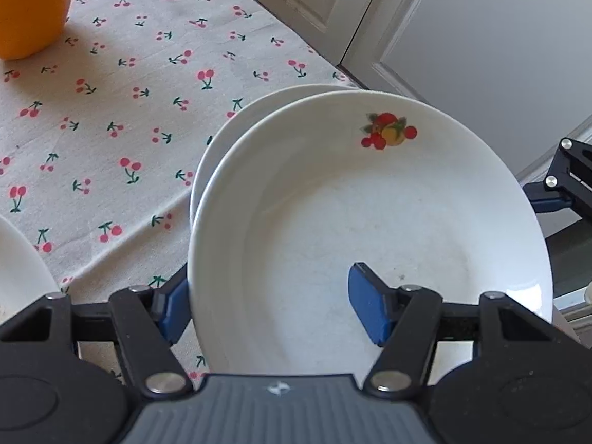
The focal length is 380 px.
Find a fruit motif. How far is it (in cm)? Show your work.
Location: (386, 129)
Opposite edges: (389, 112), (389, 145)
Size in the image = 145 − 112 = 33 px
Physical size ≈ 1.6 cm
Distance = focal length × physical size / size in the image = 380 × 1.6 / 33 = 18.4 cm
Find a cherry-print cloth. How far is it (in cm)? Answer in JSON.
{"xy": [84, 141], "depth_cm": 22.1}
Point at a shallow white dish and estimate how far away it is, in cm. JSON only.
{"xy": [298, 201], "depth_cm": 16.7}
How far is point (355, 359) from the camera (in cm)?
14.7
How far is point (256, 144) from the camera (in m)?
0.15
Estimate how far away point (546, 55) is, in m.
0.53
